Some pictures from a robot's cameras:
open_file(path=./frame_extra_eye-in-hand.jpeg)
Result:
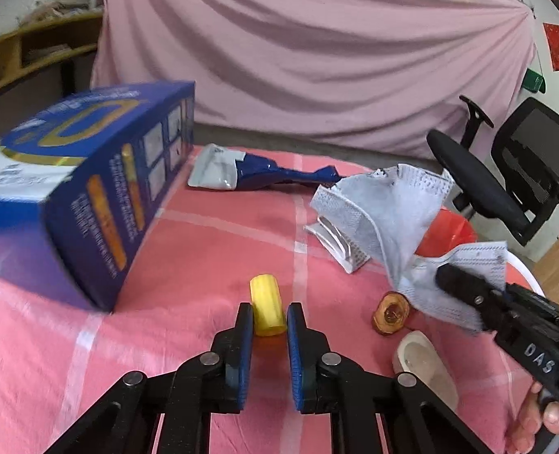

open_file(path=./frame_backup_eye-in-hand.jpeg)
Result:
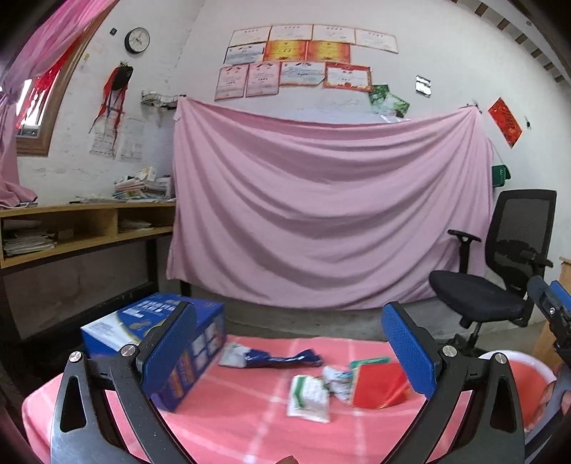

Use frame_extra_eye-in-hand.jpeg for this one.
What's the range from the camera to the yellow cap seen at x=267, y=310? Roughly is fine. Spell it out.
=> five inches
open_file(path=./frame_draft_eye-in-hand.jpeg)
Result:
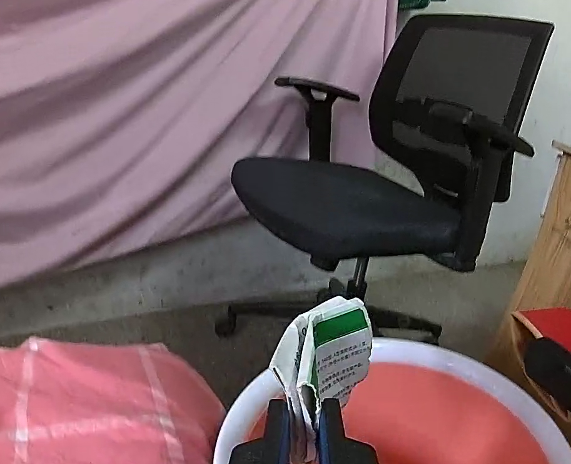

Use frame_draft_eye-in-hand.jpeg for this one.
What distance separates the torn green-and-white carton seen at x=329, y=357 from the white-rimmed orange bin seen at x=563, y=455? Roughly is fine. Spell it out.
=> ten inches
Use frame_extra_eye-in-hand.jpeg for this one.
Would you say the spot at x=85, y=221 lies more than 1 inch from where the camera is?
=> yes
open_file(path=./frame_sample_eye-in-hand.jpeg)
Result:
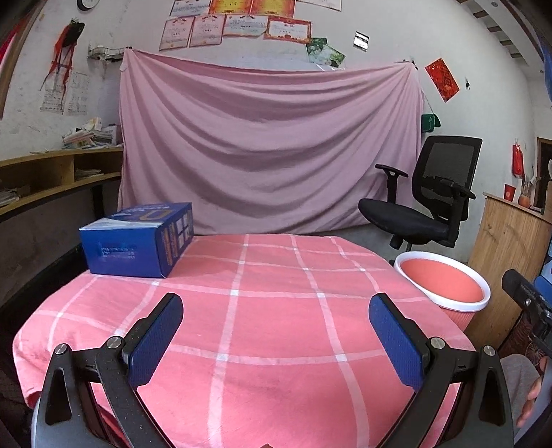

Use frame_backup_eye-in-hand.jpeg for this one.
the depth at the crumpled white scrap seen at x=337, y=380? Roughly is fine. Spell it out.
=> eleven inches
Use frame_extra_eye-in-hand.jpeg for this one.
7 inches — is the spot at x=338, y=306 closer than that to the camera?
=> yes
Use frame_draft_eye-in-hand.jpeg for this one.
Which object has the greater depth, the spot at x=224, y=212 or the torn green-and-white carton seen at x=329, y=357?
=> the spot at x=224, y=212
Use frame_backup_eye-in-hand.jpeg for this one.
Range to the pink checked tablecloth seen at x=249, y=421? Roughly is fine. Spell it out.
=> seven inches
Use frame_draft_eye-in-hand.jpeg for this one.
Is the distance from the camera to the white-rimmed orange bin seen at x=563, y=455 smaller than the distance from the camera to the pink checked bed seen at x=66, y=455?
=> no
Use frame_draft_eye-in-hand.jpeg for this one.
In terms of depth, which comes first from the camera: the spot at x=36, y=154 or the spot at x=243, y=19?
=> the spot at x=36, y=154
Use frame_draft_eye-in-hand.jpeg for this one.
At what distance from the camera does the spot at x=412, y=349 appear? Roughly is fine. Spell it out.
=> thirteen inches
